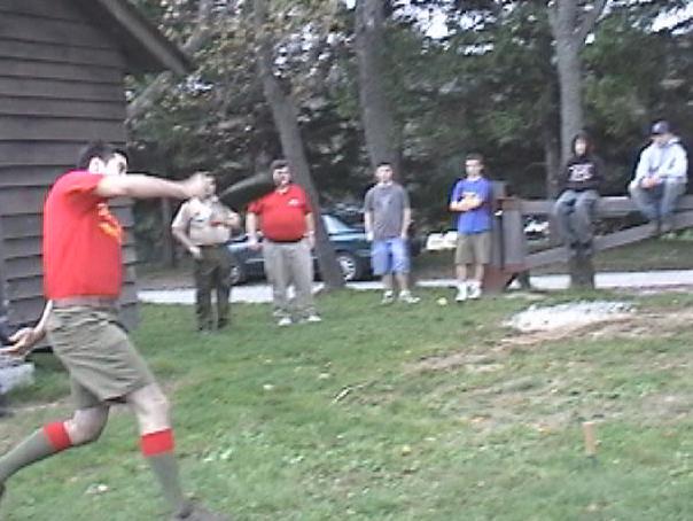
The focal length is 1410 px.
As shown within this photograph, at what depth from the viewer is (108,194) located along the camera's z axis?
6066mm

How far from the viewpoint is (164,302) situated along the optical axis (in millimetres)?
22250

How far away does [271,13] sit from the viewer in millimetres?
19531

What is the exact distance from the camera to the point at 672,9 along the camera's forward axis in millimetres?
26969

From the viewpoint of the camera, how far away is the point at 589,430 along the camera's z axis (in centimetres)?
706

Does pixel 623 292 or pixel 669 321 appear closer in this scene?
pixel 669 321

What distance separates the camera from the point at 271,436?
8.05 meters

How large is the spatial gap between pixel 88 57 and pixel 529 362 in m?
5.25

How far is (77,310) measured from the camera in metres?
6.31

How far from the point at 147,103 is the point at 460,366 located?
437 inches

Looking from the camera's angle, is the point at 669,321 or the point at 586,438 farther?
the point at 669,321

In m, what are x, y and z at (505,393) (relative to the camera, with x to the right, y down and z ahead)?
(1.02, 0.85, 9.05)

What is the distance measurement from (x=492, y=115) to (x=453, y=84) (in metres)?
1.14

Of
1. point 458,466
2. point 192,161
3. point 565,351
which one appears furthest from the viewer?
point 192,161

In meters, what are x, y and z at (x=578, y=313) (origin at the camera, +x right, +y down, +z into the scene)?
(2.11, 0.48, 12.76)

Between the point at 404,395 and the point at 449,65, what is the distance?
18.3m

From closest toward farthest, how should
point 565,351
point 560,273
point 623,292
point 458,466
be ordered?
point 458,466 → point 565,351 → point 623,292 → point 560,273

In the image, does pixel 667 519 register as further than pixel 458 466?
No

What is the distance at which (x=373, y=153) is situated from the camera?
22781mm

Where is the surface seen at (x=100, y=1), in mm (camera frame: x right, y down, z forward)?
(-2178, -2290, 12438)

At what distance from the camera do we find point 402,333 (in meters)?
12.5

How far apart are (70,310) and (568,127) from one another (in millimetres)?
16907

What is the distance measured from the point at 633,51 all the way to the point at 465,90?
12.2ft
